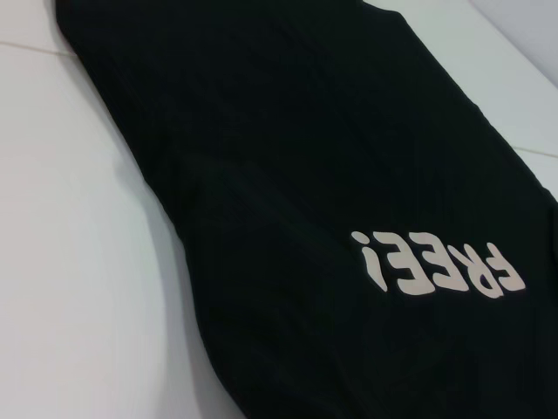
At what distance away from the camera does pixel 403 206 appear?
16.83 inches

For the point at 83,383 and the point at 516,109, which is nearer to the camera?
the point at 83,383

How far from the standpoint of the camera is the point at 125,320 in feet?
0.790

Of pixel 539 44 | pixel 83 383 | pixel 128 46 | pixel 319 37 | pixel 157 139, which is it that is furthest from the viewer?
pixel 539 44

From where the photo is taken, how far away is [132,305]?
0.248 m

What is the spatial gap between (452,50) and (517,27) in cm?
33.7

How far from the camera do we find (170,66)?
0.397m

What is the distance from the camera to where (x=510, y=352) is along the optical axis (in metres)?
0.366

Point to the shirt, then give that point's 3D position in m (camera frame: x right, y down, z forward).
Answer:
(305,131), at (0.026, -0.066, 0.431)

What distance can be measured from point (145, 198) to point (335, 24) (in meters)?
0.417

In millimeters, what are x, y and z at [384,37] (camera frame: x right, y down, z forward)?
(140, -222, 677)

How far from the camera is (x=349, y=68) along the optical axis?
0.557m

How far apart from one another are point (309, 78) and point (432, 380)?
300 millimetres

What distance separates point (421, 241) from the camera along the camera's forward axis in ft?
1.335

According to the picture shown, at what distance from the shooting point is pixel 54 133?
0.301 meters

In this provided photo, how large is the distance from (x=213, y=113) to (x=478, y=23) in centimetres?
82.6

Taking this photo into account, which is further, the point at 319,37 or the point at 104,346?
the point at 319,37

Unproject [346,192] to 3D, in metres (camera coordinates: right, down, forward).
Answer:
(0.055, -0.015, 0.399)
